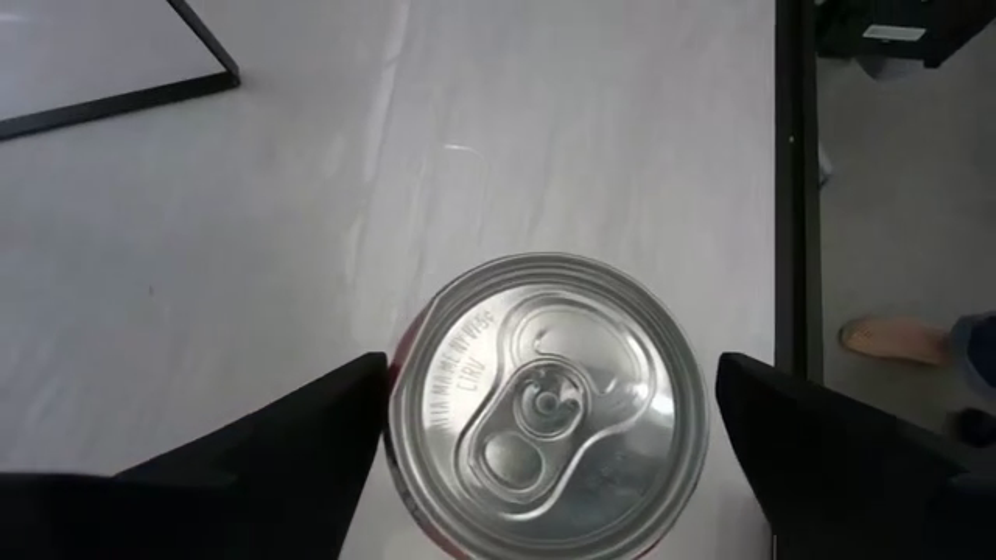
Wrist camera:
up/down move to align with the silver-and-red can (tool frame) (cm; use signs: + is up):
-0.1
